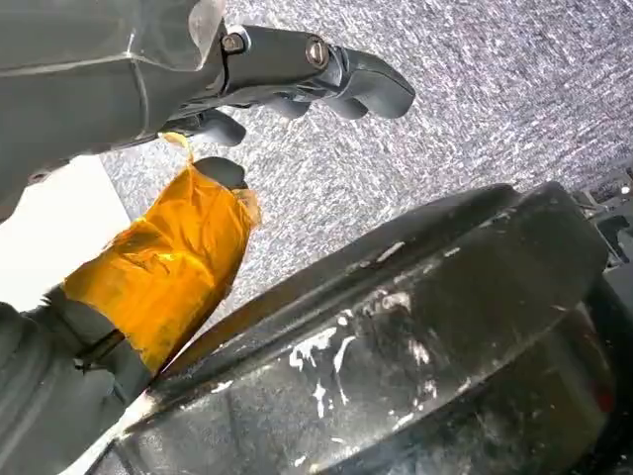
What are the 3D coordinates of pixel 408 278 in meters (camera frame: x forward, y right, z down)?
(0.063, 0.013, 0.006)

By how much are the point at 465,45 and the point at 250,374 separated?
0.636 metres

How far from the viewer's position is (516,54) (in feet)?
1.817

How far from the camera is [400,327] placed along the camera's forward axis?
6.1cm

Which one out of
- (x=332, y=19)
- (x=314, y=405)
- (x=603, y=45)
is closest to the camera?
(x=314, y=405)

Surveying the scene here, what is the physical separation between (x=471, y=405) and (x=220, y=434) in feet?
0.124

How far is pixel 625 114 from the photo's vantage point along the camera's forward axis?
499 mm

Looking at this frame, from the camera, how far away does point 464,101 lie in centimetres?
61.1

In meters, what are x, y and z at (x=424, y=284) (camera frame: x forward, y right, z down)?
(0.063, 0.016, 0.007)

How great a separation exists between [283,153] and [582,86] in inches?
19.94

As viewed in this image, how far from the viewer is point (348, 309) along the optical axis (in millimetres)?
62

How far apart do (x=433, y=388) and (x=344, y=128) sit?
72.1 centimetres

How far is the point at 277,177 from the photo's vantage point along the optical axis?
0.875 m

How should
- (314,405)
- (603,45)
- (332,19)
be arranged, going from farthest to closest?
(332,19), (603,45), (314,405)

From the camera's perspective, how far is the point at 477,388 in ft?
0.205

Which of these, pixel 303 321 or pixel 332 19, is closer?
pixel 303 321

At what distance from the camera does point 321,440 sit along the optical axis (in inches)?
2.37

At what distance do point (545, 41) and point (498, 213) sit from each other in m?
0.573

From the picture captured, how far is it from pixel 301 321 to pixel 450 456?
2.9cm

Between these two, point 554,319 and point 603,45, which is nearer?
point 554,319

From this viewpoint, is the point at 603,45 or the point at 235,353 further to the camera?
the point at 603,45

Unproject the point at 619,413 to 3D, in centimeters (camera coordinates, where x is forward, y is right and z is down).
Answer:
(6.9, 4.9, 2.8)

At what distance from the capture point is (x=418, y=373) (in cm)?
6.0
